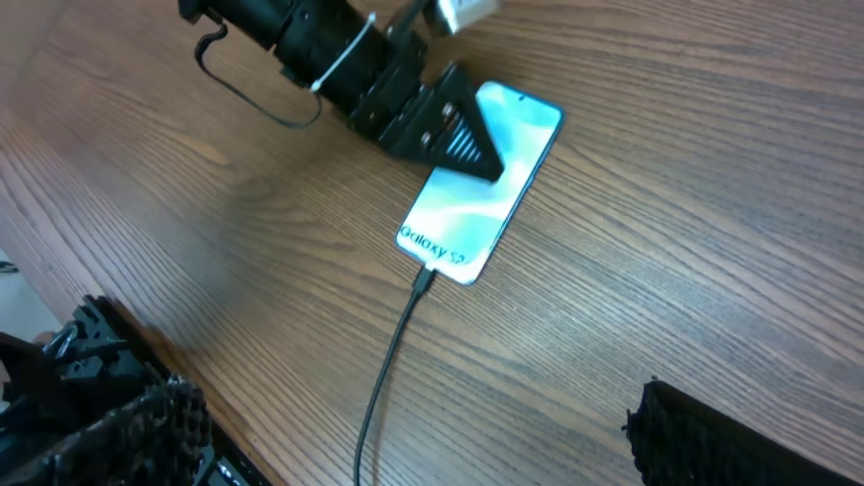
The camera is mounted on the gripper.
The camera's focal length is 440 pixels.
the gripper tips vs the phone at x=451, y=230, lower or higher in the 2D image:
lower
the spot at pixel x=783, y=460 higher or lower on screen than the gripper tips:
lower
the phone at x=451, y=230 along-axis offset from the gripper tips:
0.26 m
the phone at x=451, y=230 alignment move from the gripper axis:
0.02 m right, 0.07 m down
